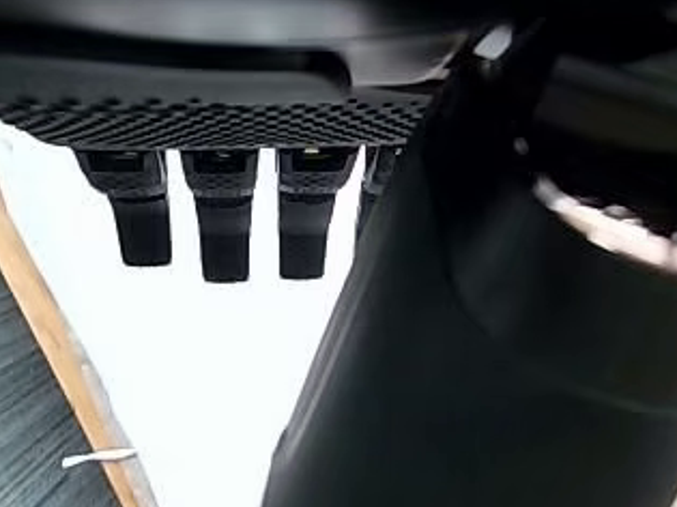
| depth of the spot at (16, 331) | 40in |
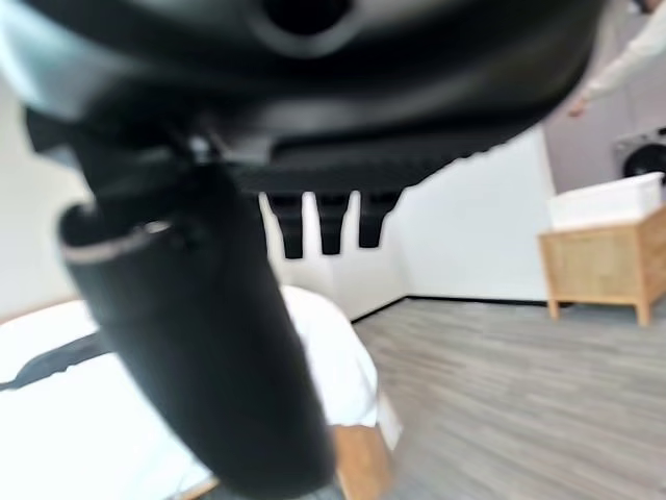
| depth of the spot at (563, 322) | 57in |
